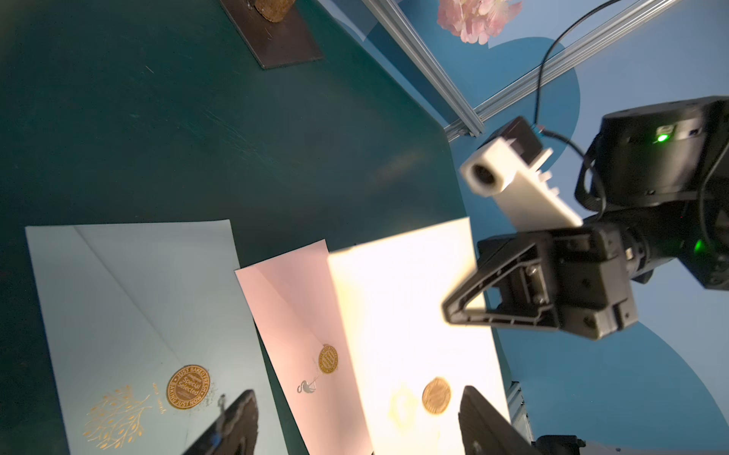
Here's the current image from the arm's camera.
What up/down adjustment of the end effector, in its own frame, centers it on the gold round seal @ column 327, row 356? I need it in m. 0.120 m down
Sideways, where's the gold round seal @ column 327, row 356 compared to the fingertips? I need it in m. 0.032 m left
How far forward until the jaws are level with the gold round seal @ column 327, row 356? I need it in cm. 12.2 cm
